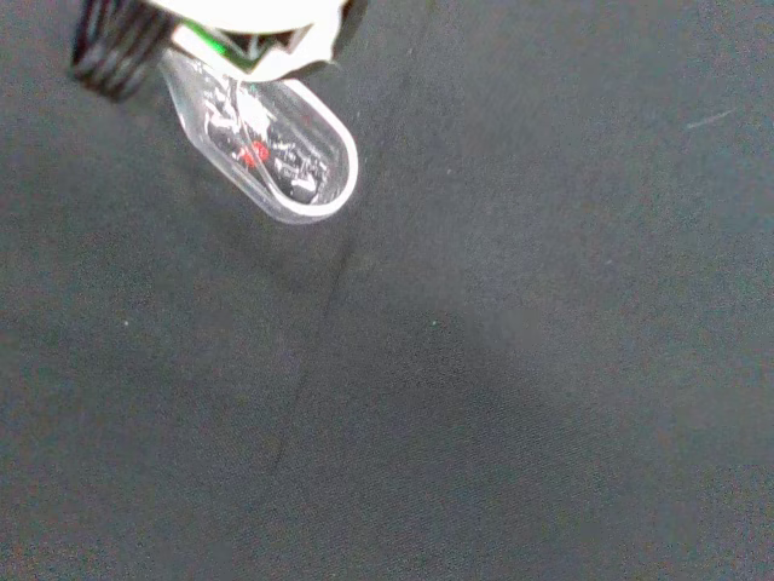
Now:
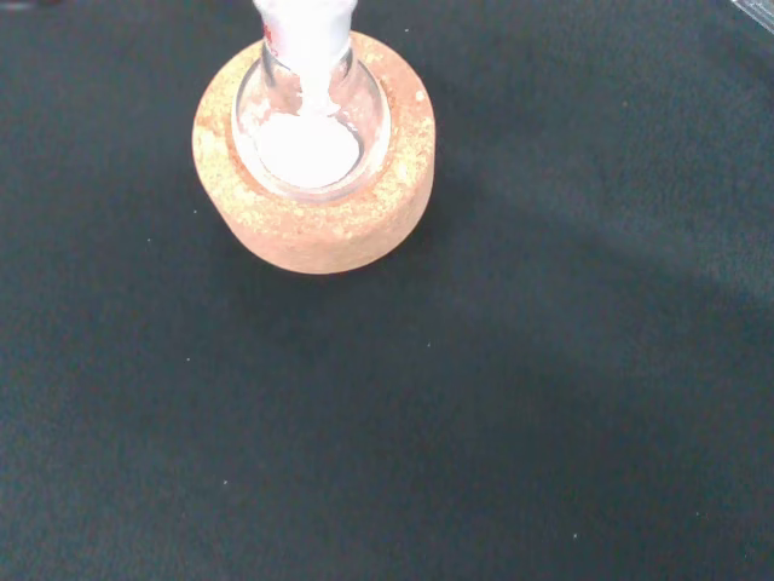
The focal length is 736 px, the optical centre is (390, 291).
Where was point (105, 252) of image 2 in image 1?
out of view
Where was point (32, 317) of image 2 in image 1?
out of view
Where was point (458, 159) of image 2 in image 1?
out of view
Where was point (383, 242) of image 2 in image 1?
out of view
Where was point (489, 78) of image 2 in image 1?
out of view
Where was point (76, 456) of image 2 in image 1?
out of view
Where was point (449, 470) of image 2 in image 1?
out of view
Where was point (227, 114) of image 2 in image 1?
out of view
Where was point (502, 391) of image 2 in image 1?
out of view
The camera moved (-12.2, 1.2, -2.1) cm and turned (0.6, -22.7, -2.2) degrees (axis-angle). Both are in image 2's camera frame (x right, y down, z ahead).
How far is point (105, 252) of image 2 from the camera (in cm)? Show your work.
Match in image 1: out of view, so can't triangulate
Depth by eye ≈ 26.2 cm
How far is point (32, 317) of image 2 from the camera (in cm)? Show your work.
Match in image 1: out of view, so can't triangulate
Depth by eye ≈ 25.5 cm
